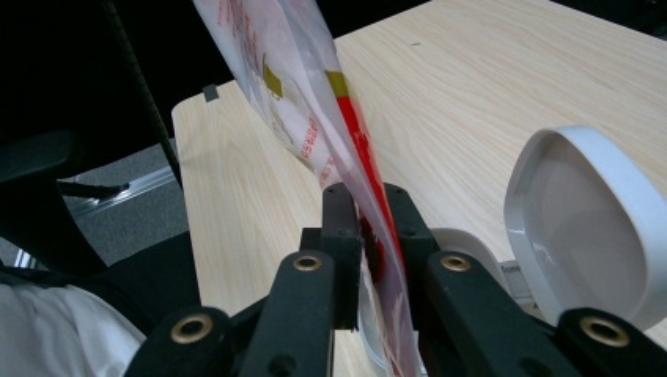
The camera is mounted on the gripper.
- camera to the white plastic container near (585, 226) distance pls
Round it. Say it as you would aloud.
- Twelve centimetres
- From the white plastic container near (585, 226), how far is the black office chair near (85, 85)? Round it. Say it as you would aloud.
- One hundred thirty-four centimetres
